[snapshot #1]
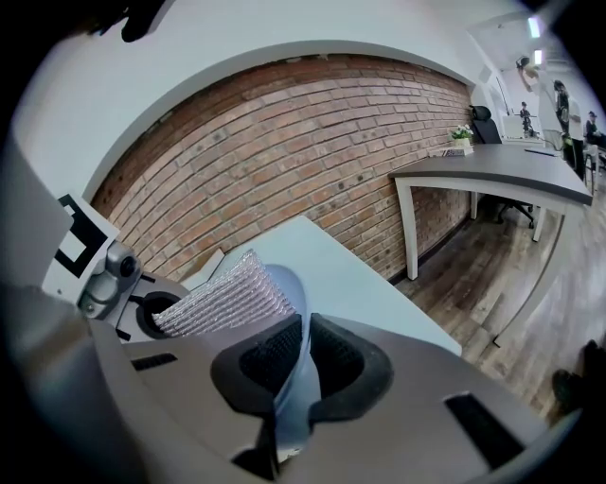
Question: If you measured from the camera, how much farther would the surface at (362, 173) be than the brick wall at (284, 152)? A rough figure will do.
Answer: about 101 mm

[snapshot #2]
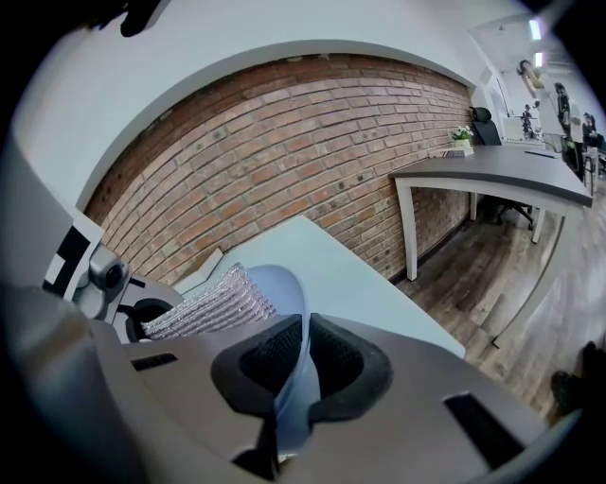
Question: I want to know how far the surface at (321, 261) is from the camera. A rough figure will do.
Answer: about 242 mm

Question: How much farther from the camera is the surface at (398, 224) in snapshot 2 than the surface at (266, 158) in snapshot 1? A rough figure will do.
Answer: 254 mm

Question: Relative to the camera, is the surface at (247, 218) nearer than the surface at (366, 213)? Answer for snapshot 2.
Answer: yes

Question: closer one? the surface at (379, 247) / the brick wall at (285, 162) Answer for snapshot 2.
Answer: the brick wall at (285, 162)

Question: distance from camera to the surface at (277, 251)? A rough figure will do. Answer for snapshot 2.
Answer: about 363 mm

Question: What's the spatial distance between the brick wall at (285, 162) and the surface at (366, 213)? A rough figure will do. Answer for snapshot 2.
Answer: about 462 mm

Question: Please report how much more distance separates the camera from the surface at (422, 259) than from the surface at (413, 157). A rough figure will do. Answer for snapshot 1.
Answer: about 277 mm

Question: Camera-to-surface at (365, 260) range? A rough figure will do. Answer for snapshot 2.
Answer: about 797 mm

